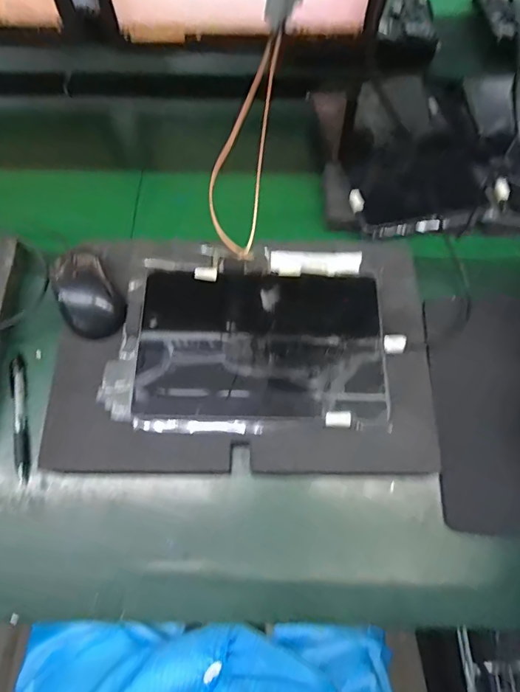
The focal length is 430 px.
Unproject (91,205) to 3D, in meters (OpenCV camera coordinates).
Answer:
(-0.260, -0.218, 0.660)

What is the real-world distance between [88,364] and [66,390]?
3.4cm

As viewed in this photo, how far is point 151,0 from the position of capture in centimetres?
54.9

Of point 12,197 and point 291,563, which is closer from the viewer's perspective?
point 291,563

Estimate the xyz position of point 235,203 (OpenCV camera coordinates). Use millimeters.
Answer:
(-30, -176, 523)

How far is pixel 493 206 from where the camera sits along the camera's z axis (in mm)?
530

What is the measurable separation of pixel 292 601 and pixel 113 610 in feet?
0.55

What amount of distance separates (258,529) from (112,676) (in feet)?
0.67

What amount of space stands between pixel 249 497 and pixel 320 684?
0.709ft

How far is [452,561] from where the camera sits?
0.40 metres

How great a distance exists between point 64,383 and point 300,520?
27.3 cm

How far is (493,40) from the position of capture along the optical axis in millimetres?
682

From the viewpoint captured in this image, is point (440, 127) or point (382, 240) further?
point (440, 127)

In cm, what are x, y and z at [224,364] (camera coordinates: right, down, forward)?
(-3.6, 1.8, 42.3)

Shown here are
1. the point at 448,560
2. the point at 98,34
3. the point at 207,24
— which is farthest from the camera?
the point at 98,34

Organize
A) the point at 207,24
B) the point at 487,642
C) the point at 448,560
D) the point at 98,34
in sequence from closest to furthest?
the point at 448,560 < the point at 487,642 < the point at 207,24 < the point at 98,34

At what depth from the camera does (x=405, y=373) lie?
17.05 inches

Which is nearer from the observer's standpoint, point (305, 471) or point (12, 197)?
point (305, 471)

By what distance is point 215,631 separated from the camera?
1.426ft

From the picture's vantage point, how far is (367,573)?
408 mm

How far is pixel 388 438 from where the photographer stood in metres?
0.42

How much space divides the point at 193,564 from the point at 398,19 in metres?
0.83

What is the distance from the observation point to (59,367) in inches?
17.32
